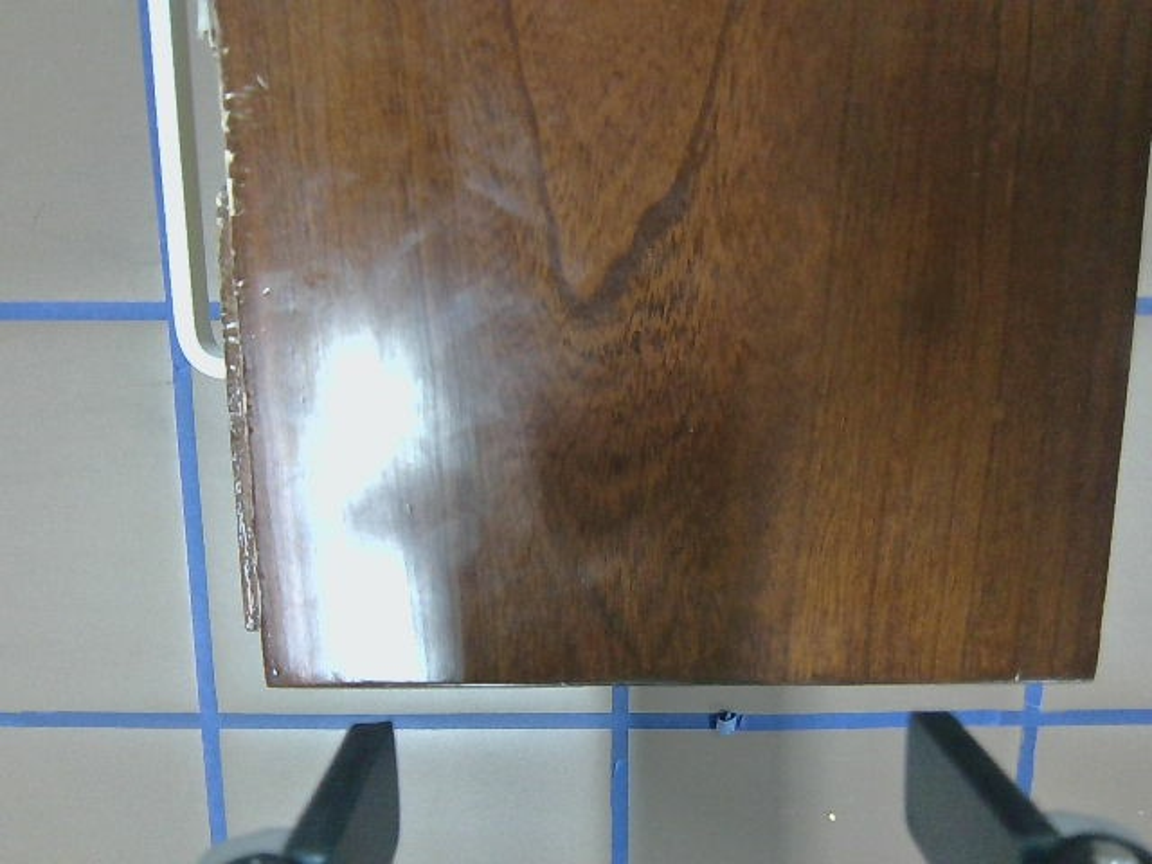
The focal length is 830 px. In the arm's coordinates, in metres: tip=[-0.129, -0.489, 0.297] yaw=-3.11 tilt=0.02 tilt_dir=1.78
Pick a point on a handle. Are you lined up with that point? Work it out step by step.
Handle: at (198, 342)
Spot straight below the gripper: (623, 585)
Offset right in the image: about -0.147 m
Offset up in the image: about 0.076 m
Image right, in the arm's axes = (cos(yaw), sin(yaw)) = (cos(-3.11), sin(-3.11)) = (-1.000, -0.032)
Image up, in the arm's axes = (-sin(yaw), cos(yaw)) = (0.032, -1.000)
Move = offset right * image right + offset up * image up = -0.147 * (-1.000, -0.032) + 0.076 * (0.032, -1.000) = (0.149, -0.071) m
New position = tip + move = (-0.129, -0.489) + (0.149, -0.071) = (0.020, -0.560) m
Distance to move = sqrt(0.149^2 + (-0.071)^2) = 0.165 m
Lined up (within 0.02 m)? 0.165 >= 0.02, so no
